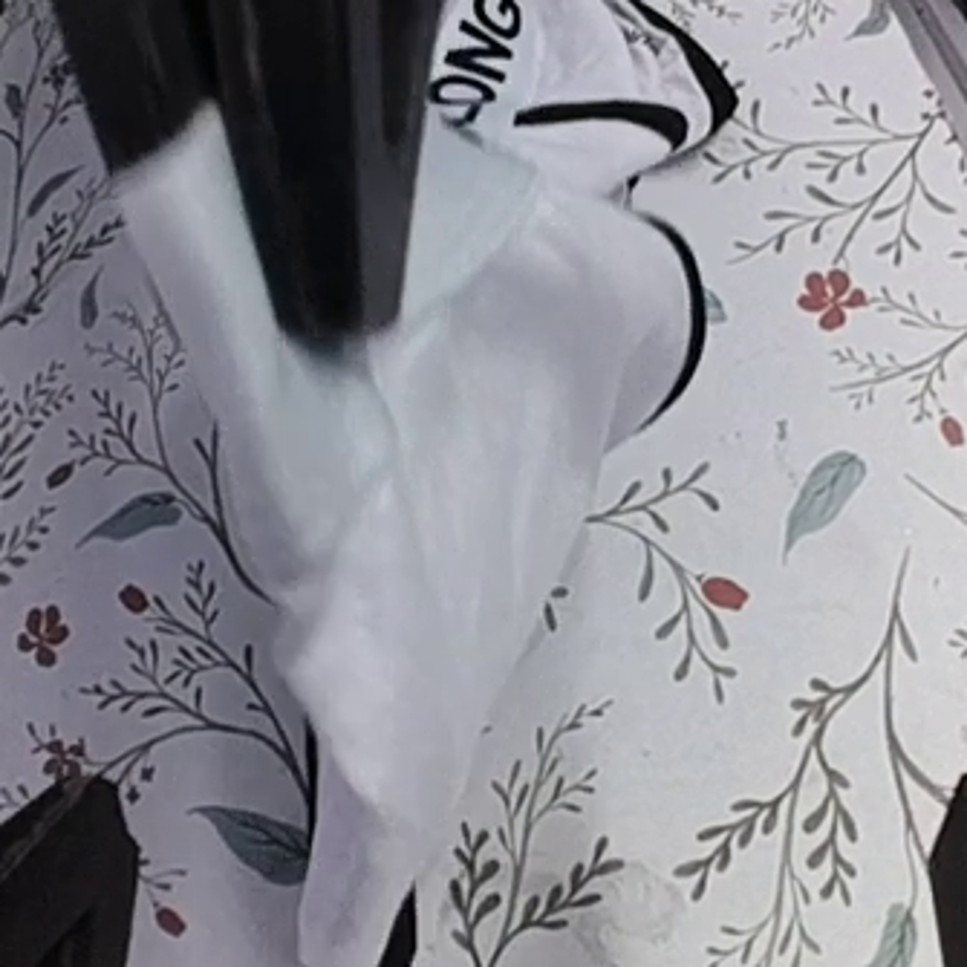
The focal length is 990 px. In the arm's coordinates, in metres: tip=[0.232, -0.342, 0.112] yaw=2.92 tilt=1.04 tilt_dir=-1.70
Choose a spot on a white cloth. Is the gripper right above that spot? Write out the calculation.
White cloth: at (350, 518)
Where the gripper would land: (615, 885)
Offset right in the picture ≈ -0.006 m
Offset up in the picture ≈ 0.019 m
Picture right, in the arm's axes = (cos(yaw), sin(yaw)) = (cos(2.92), sin(2.92)) = (-0.976, 0.220)
Picture up, in the arm's axes = (-sin(yaw), cos(yaw)) = (-0.220, -0.976)
Move = offset right × picture right + offset up × picture up = -0.006 × (-0.976, 0.220) + 0.019 × (-0.220, -0.976) = (0.002, -0.020) m
Target = tip + move = (0.232, -0.342) + (0.002, -0.020) = (0.234, -0.362) m
Distance to move = √(0.002² + (-0.020)²) = 0.02010 m
Lined up (within 0.02 m)? 0.02010 ≥ 0.02, so no
